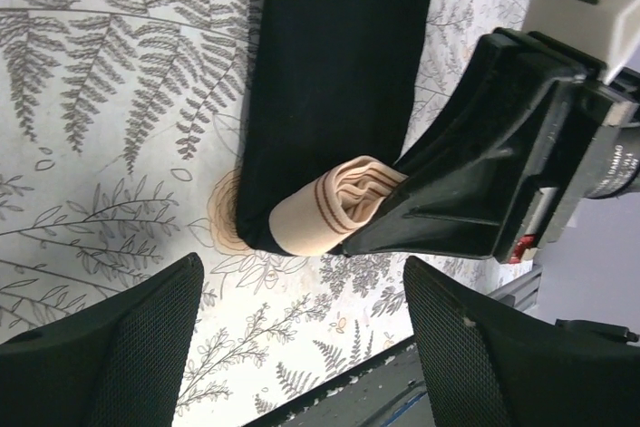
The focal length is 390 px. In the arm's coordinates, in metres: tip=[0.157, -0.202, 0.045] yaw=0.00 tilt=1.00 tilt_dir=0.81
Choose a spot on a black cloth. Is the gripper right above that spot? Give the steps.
Black cloth: at (341, 37)
Spot straight below the gripper: (238, 241)
Offset right in the picture ≈ 0.059 m
Offset up in the picture ≈ 0.094 m
Picture right, in the arm's axes = (cos(yaw), sin(yaw)) = (cos(0.00), sin(0.00)) = (1.000, 0.000)
Picture up, in the arm's axes = (-sin(yaw), cos(yaw)) = (0.000, 1.000)
Move = offset right × picture right + offset up × picture up = 0.059 × (1.000, 0.000) + 0.094 × (0.000, 1.000) = (0.059, 0.094) m
Goal = tip + move = (0.157, -0.202) + (0.059, 0.094) = (0.216, -0.108) m
Distance to move = √(0.059² + 0.094²) = 0.111 m
Lined up (within 0.02 m)? 0.111 ≥ 0.02, so no
